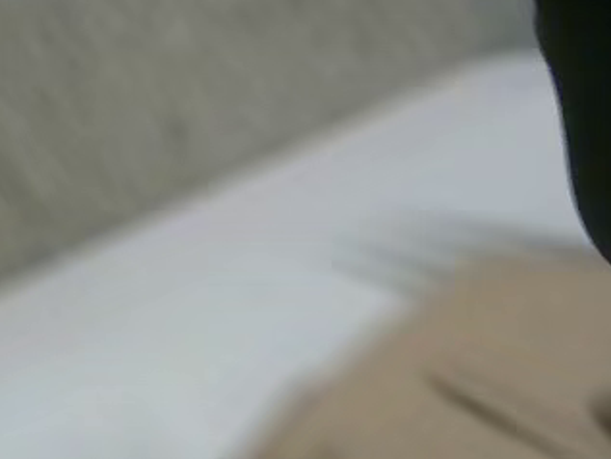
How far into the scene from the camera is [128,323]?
0.57m

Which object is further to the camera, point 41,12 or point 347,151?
point 347,151

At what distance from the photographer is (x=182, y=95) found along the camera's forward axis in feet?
2.47

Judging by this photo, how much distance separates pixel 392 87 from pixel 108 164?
36.3 cm

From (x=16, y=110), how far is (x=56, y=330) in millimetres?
216

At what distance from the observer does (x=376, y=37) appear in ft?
2.89

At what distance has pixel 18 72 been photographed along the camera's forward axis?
2.152ft

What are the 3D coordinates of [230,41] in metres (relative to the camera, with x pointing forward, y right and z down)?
(0.775, -0.078, -0.196)

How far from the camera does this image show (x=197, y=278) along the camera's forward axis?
0.61 meters

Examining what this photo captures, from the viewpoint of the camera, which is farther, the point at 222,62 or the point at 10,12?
the point at 222,62

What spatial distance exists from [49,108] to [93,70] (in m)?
0.06

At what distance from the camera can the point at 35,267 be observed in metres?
0.70

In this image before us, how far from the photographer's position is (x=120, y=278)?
646 millimetres

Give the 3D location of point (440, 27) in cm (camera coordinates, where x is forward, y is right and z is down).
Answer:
(93.5, 16.2, -24.6)

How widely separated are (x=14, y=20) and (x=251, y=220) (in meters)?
0.28

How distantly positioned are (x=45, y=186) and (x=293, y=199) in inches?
9.26

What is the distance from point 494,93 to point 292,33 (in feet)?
0.76

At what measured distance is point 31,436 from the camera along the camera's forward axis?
0.46 metres

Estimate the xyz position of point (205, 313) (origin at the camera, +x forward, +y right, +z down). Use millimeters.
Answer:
(551, -74, 61)

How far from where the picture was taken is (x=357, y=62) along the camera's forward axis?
2.864 feet
